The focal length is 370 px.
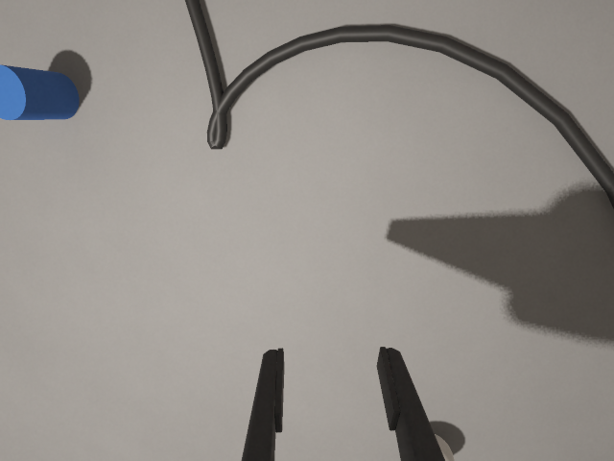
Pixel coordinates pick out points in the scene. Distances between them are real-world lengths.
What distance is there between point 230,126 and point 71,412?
0.799 ft

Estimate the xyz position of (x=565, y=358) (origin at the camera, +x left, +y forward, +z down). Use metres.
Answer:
(-0.131, 0.187, 0.065)

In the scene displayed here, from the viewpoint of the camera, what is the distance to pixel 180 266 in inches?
8.45

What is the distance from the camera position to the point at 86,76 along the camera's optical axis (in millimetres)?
191

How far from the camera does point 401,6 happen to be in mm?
155

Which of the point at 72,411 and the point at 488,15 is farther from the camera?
the point at 72,411

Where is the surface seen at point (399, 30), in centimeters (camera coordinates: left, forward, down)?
(-3.8, 15.3, -8.3)

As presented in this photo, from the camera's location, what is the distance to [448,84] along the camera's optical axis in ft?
0.527

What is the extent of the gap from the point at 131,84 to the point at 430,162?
6.05 inches

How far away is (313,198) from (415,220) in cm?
5.2

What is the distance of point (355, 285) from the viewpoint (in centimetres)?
19.7

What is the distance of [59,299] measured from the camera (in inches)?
9.44

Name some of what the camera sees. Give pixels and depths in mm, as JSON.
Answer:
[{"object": "cap", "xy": [35, 94], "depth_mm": 171}]

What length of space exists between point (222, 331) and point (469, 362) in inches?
5.54

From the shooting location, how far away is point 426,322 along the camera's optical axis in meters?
0.195

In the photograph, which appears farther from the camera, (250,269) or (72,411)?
(72,411)

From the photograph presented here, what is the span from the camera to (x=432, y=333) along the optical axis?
197 millimetres

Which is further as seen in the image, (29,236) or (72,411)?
(72,411)
